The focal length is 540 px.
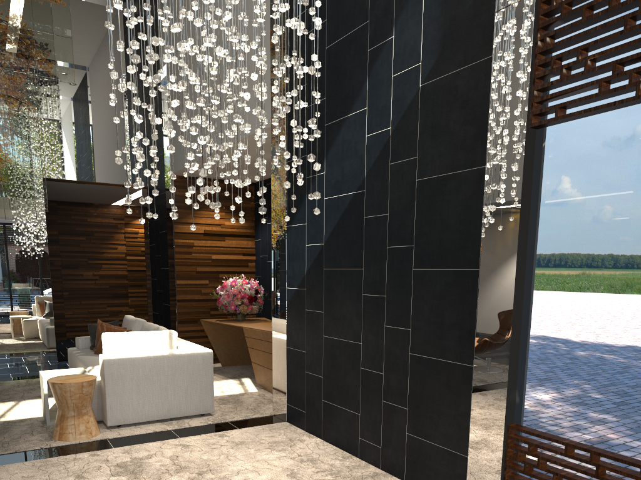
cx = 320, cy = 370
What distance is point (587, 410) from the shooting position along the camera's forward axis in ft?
8.42

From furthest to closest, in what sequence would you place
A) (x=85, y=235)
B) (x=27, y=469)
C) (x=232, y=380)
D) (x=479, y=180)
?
(x=85, y=235), (x=232, y=380), (x=27, y=469), (x=479, y=180)

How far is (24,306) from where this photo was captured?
8.21 metres

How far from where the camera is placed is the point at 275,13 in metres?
3.40

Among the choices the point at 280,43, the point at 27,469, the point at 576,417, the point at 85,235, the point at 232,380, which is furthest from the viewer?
the point at 85,235

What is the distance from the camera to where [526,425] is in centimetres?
287

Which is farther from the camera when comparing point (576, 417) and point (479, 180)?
point (479, 180)

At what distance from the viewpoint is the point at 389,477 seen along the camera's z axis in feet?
12.7

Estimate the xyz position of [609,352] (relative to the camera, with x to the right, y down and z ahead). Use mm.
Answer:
(1312, -76, 2451)

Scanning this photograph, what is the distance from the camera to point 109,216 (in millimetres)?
11314

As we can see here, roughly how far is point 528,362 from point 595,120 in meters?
1.16

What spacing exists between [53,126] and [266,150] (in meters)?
4.06

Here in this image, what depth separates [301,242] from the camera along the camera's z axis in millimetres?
4735

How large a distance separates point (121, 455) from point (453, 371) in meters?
2.66

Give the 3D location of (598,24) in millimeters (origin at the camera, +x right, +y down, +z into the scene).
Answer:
(1219, -1515, 2364)

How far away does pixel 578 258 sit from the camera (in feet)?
8.32

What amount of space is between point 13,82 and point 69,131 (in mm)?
1224

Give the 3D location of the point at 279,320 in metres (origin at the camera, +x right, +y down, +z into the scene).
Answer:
(-0.40, -0.48, 5.22)

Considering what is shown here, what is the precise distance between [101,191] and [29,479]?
23.4 ft

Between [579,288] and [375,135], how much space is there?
1916 millimetres

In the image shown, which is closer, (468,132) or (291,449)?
(468,132)

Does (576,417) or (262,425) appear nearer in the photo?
(576,417)

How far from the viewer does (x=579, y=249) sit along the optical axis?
99.5 inches
